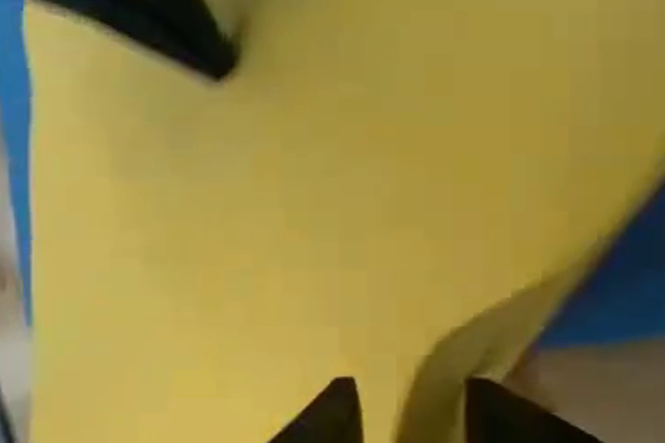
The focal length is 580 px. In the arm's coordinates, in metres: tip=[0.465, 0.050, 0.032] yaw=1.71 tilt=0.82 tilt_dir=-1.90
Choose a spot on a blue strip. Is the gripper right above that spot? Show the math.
Blue strip: pixel (11, 38)
Spot straight below the gripper: (502, 388)
Error right in the picture ≈ -0.286 m
Error up in the picture ≈ 0.157 m
Picture right, in the arm's axes = (cos(yaw), sin(yaw)) = (cos(1.71), sin(1.71)) = (-0.139, 0.990)
Picture up, in the arm's axes = (-sin(yaw), cos(yaw)) = (-0.990, -0.139)
Move = error right × picture right + error up × picture up = -0.286 × (-0.139, 0.990) + 0.157 × (-0.990, -0.139) = (-0.116, -0.305) m
Target = tip + move = (0.465, 0.050) + (-0.116, -0.305) = (0.349, -0.255) m
Distance to move = √((-0.116)² + (-0.305)²) = 0.326 m
Lined up (within 0.02 m)? 0.326 ≥ 0.02, so no
